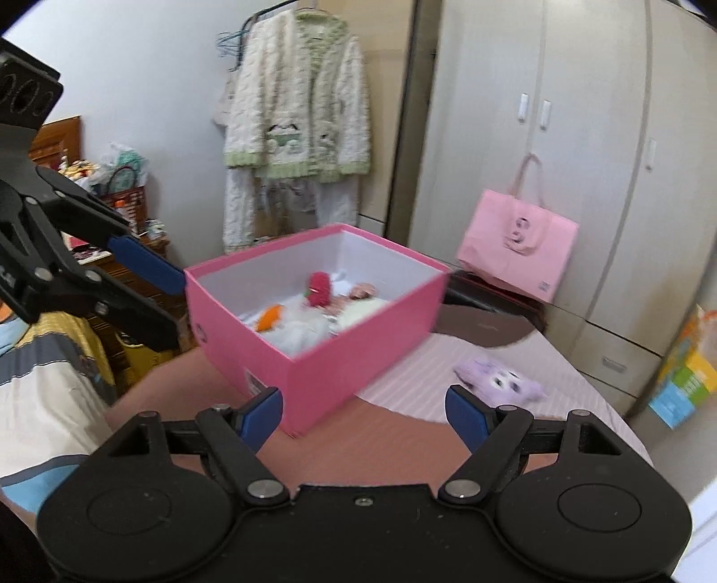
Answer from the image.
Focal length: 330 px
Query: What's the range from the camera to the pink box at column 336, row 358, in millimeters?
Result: 310 mm
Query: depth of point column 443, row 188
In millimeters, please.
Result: 1054 mm
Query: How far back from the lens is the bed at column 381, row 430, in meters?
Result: 0.342 m
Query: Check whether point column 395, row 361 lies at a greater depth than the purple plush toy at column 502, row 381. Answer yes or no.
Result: yes
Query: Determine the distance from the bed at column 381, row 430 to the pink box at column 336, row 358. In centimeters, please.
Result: 9.8 cm
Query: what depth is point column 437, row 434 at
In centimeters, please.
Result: 34.6 cm
